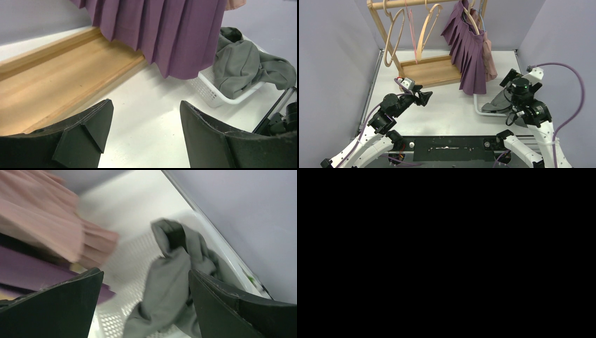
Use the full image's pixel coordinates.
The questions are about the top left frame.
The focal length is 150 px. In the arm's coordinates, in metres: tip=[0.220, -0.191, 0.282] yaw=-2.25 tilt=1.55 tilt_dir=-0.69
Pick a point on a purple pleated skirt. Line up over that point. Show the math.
Purple pleated skirt: at (168, 31)
Going straight down, the gripper lands at: (128, 161)
Gap right in the image ≈ 0.059 m
Gap up in the image ≈ 0.250 m
Image right, in the arm's axes = (cos(yaw), sin(yaw)) = (cos(-2.25), sin(-2.25)) = (-0.628, -0.778)
Image up, in the arm's axes = (-sin(yaw), cos(yaw)) = (0.778, -0.628)
Move = gap right × image right + gap up × image up = 0.059 × (-0.628, -0.778) + 0.250 × (0.778, -0.628) = (0.157, -0.203) m
Target = tip + move = (0.220, -0.191) + (0.157, -0.203) = (0.377, -0.394) m
Distance to move = √(0.157² + (-0.203)²) = 0.257 m
Lined up already (within 0.02 m)? 0.257 ≥ 0.02, so no
